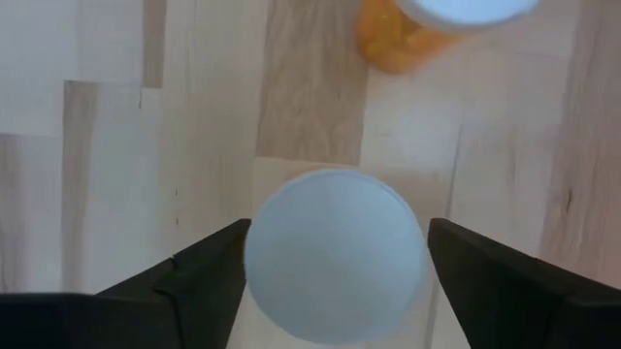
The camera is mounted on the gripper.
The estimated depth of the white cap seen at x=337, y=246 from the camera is 3 inches.
